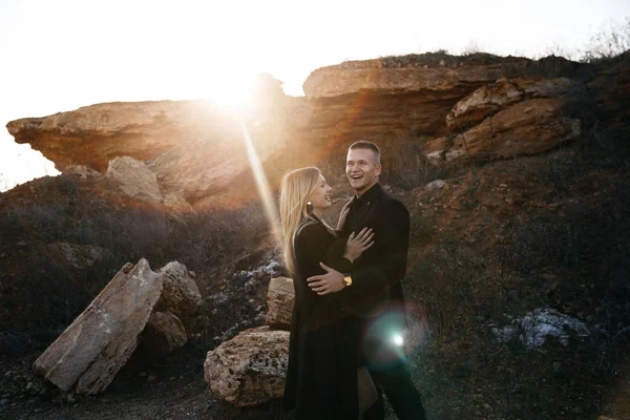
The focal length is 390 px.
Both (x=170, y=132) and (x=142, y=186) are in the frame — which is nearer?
(x=142, y=186)

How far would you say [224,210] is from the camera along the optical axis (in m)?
10.8

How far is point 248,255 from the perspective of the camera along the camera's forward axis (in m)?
7.92

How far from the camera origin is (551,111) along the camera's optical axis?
29.4 ft

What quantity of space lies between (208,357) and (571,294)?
4.48 m

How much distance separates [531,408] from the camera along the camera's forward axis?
3.37m

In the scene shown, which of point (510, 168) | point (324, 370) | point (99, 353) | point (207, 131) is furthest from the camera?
point (207, 131)

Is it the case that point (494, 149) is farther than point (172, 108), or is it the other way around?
point (172, 108)

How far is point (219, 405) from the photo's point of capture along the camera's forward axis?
4148mm

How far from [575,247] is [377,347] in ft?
14.8

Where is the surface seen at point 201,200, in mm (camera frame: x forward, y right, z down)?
(12195, -3592, -315)

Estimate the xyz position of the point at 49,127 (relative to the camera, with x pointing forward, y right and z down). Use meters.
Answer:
(14.83, -10.16, -3.16)

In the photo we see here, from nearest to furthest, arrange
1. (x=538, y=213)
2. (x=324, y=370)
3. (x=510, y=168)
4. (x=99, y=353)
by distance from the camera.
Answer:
1. (x=324, y=370)
2. (x=99, y=353)
3. (x=538, y=213)
4. (x=510, y=168)

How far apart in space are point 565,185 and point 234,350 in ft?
21.3

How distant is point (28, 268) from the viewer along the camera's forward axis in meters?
7.07

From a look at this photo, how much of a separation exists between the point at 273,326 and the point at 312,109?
27.8 feet

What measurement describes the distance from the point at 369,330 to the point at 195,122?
13510 mm

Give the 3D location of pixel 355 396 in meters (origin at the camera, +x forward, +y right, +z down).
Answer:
(2.36, 0.25, 1.14)

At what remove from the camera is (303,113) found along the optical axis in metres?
12.6

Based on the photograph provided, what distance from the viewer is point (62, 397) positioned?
4.65m

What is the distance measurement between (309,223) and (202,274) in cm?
599

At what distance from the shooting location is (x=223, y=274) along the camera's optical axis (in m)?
7.69

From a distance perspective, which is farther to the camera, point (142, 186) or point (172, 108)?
point (172, 108)
